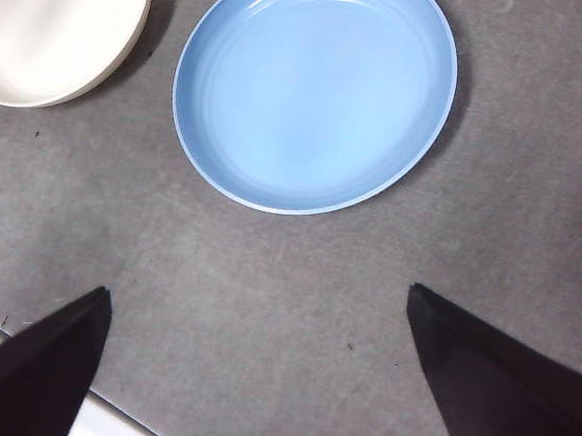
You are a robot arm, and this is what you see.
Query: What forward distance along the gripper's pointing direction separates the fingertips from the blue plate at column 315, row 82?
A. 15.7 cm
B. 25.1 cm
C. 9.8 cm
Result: B
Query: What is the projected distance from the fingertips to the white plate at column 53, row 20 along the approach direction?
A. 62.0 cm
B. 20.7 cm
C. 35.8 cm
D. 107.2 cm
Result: C
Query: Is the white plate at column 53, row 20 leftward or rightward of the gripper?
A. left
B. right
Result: A
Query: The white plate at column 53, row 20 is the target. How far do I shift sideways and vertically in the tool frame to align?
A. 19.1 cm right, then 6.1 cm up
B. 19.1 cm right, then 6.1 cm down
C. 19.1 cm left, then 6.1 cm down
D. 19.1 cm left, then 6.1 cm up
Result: D
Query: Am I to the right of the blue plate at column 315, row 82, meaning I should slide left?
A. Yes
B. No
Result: B
